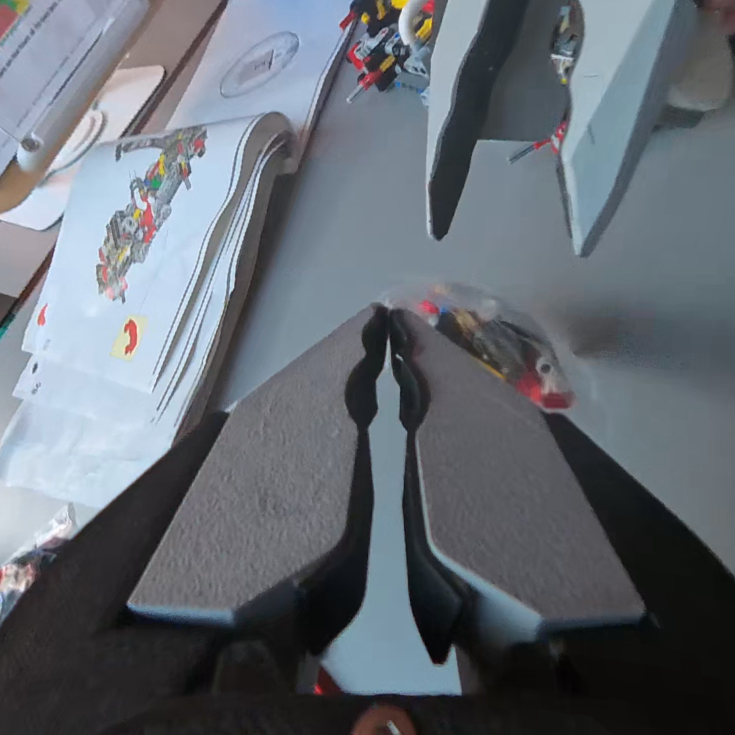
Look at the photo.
Question: Depth reading at the point at 262,370? Tell me briefly.
Answer: Maybe 0.321 m.

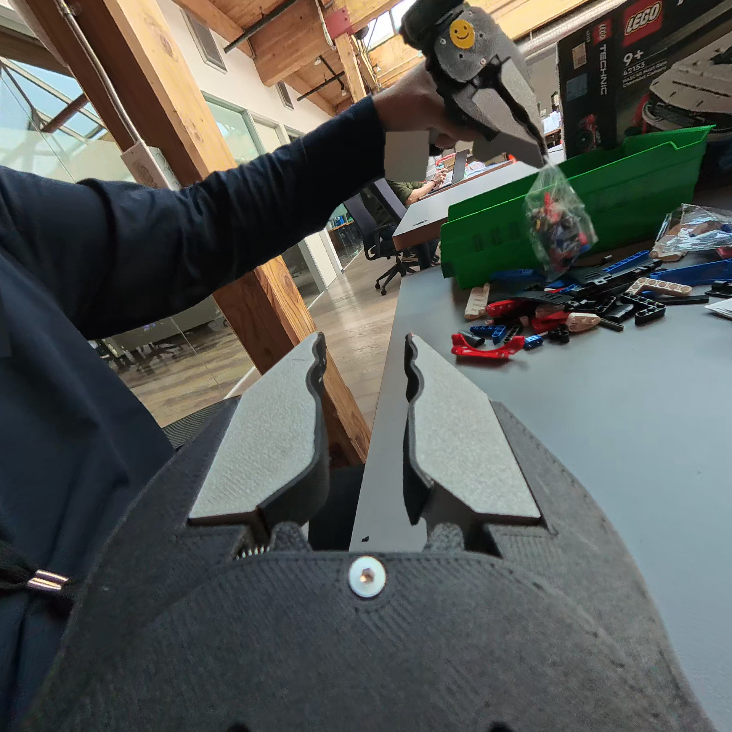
Question: Depth reading at the bag at 558,222? Tell me briefly.
Answer: Maybe 0.287 m.

